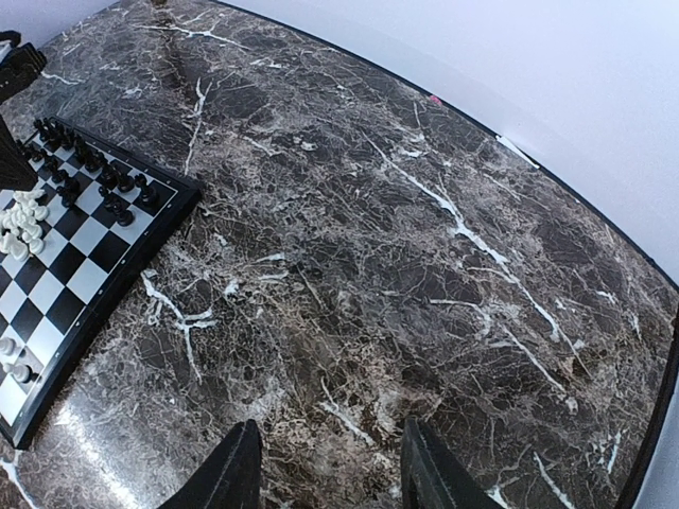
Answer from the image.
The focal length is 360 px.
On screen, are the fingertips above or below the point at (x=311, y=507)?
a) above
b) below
a

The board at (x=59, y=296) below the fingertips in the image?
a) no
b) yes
a

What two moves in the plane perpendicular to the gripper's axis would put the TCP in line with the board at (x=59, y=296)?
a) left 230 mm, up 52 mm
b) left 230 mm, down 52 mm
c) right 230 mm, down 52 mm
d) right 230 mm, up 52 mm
b

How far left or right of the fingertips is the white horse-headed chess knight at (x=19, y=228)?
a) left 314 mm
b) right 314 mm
a

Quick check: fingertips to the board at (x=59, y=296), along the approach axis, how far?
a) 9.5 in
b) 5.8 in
b

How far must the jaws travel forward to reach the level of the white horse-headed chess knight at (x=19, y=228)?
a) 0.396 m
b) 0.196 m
b

